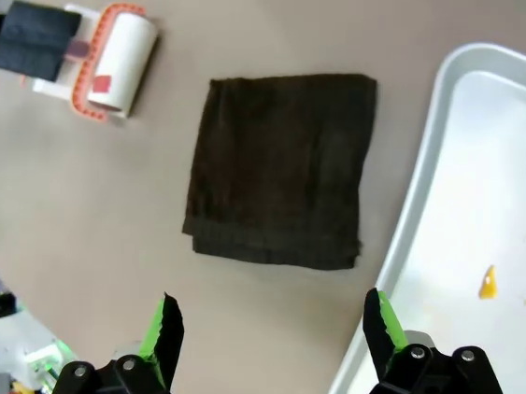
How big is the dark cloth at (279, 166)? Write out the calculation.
Actual size ≈ 16.6 cm
Opposite edges: (268, 263), (290, 77)
Apparent size = √((290 - 268)² + (263 - 77)²) = 187 px
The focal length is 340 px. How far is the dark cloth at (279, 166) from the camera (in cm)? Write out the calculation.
Depth = focal length · actual size / apparent size = 340 · 16.6 / 187 = 30.2 cm
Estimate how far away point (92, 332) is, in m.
0.377
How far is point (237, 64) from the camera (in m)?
0.319
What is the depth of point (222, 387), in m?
0.307
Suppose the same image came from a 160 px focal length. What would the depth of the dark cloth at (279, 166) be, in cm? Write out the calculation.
Depth = focal length · actual size / apparent size = 160 · 16.6 / 187 = 14.2 cm
